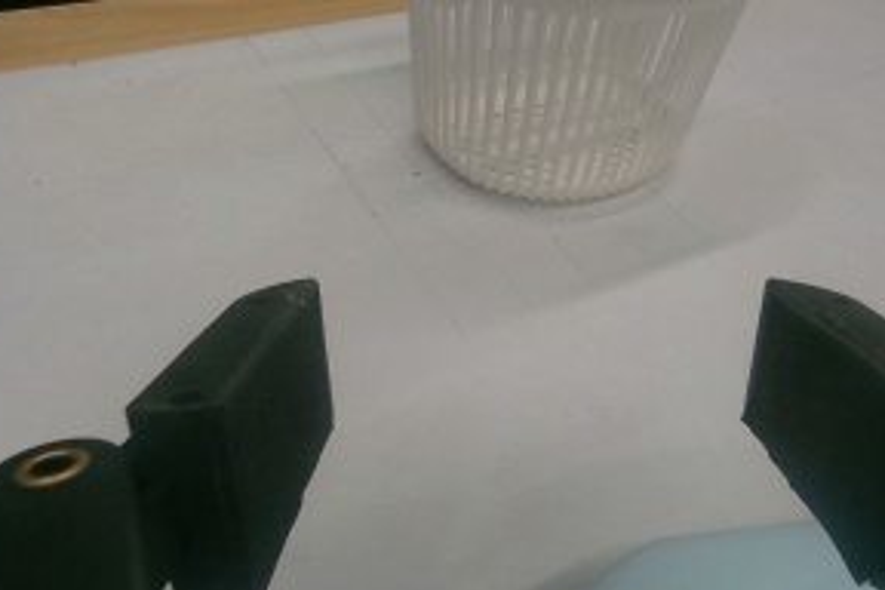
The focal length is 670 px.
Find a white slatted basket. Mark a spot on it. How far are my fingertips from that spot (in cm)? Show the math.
Where the fingertips would meet: at (536, 340), depth ≈ 10.8 cm
White slatted basket: at (557, 84), depth ≈ 23.7 cm
Forward = object depth - fingertip depth = 23.7 - 10.8 = 12.9 cm
Right of the fingertips ≈ 1.3 cm
Down from the fingertips ≈ -9.7 cm
Straight-line distance = sqrt(forward^2 + right^2 + down^2) = sqrt(12.9^2 + 1.3^2 + (-9.7)^2) = 16.2 cm
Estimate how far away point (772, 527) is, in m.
0.205
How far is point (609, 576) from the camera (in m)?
0.185
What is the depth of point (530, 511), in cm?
19.7
